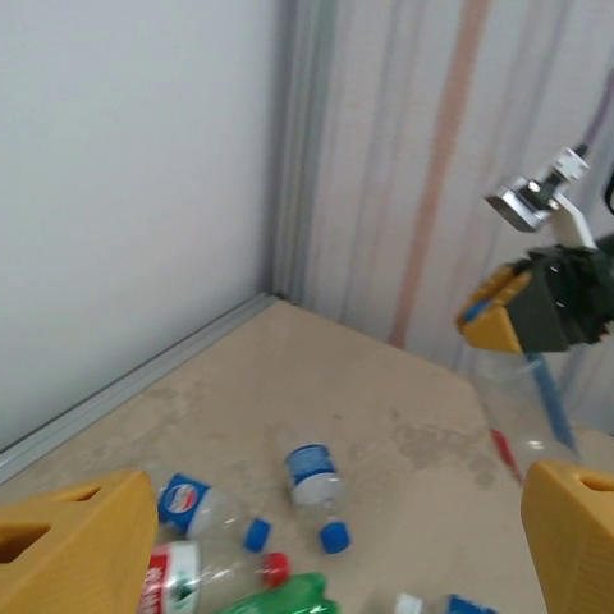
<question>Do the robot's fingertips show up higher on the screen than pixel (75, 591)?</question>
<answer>yes</answer>
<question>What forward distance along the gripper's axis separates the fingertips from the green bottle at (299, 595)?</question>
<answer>210 mm</answer>
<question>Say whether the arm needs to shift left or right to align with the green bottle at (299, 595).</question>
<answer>left</answer>
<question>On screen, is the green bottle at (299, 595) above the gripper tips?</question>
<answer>no</answer>
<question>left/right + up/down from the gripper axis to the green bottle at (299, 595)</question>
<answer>29 mm to the left, then 351 mm down</answer>
